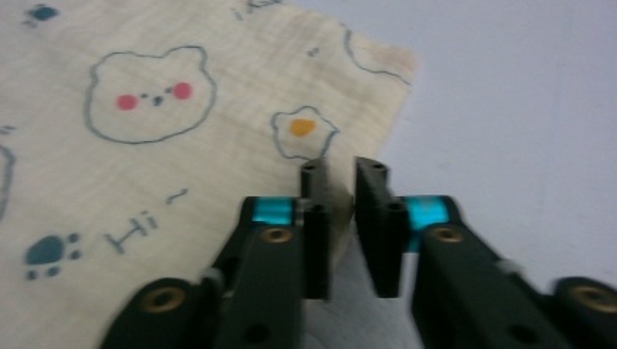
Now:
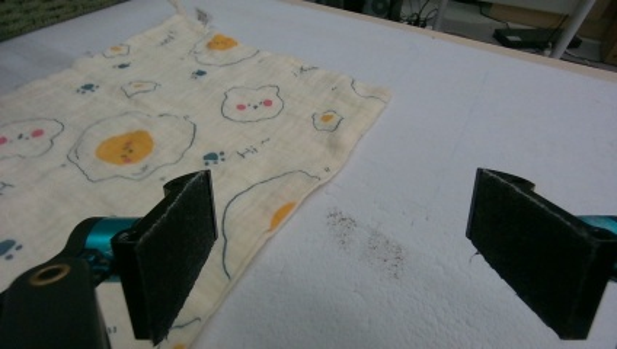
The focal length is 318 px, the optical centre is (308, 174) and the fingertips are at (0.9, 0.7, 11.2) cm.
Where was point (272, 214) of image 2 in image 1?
out of view
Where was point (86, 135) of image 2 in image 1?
out of view
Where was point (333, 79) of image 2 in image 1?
[312, 28]
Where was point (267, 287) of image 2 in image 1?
out of view
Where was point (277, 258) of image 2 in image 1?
out of view
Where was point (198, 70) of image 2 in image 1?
[41, 6]
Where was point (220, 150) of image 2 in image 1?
[71, 229]
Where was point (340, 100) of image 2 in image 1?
[326, 82]
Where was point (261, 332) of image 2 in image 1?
out of view
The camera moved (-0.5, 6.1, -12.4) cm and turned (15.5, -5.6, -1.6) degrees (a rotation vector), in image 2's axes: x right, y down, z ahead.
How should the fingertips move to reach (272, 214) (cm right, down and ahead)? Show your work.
In image 1: out of view, so can't triangulate
Estimated depth ≈ 18.7 cm
Right of the camera = (x − centre x) × depth ÷ focal length = (272 − 308) × 18.7 ÷ 318 = -2.1 cm
Down from the camera = (y − centre y) × depth ÷ focal length = (214 − 174) × 18.7 ÷ 318 = 2.4 cm
From the fingertips = (right, down, depth) − fingertips = (-2.1, 2.4, 18.7) − (0.9, 0.7, 11.2) = (-3.0, 1.7, 7.5) cm
Between the fingers? no
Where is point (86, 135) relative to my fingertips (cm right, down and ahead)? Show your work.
In image 1: out of view, so can't triangulate
Estimated depth ≈ 23.5 cm
Right of the camera ≈ -16.6 cm
Down from the camera ≈ -2.9 cm
From the fingertips = (right, down, depth) − fingertips = (-16.6, -2.9, 23.5) − (0.9, 0.7, 11.2) = (-17.5, -3.6, 12.3) cm
Between the fingers? no
